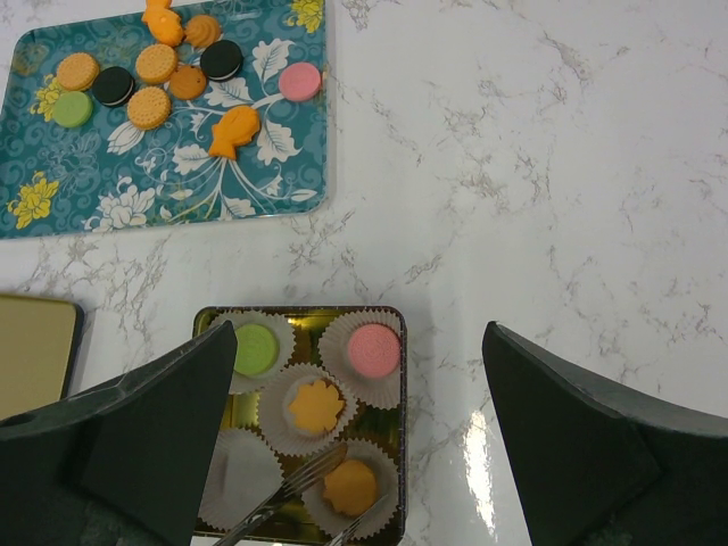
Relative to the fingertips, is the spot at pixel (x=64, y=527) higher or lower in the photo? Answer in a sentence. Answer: In the photo, the spot at pixel (x=64, y=527) appears lower than the fingertips.
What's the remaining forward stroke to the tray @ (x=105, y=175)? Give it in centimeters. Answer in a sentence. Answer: The fingertips would draw level with the tray @ (x=105, y=175) after a forward move of 30.5cm.
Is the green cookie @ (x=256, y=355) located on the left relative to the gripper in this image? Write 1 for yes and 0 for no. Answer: 1
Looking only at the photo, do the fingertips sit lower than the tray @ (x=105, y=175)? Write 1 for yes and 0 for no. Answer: 1.
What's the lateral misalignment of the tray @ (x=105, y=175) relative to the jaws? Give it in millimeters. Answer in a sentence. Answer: With respect to the gripper tips, the lateral displacement of the tray @ (x=105, y=175) is 268mm left.
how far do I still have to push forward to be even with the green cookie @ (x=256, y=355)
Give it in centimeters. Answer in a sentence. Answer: For the fingertips to be even with the green cookie @ (x=256, y=355), the arm must advance 11.6cm.
